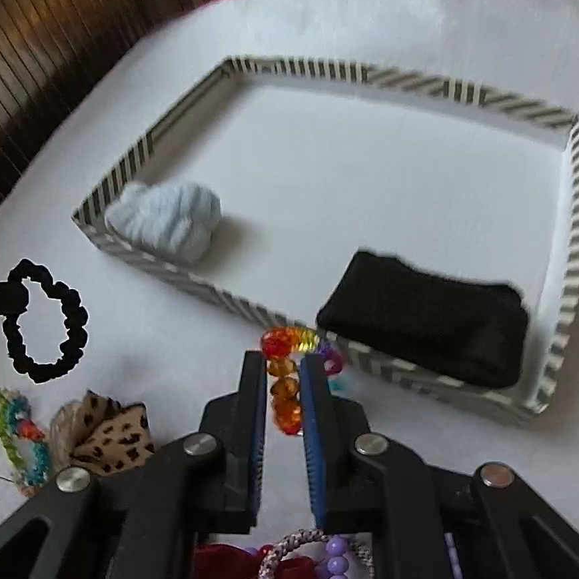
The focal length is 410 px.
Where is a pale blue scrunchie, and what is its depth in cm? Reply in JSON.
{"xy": [170, 220], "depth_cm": 25.8}
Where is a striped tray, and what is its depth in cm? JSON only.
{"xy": [548, 124], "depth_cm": 25.2}
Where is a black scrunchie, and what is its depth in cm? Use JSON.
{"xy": [74, 310], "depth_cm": 22.4}
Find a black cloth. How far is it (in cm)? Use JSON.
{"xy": [466, 332], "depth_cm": 17.8}
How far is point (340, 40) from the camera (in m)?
0.367
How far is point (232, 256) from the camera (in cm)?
27.3
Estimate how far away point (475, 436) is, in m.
0.174
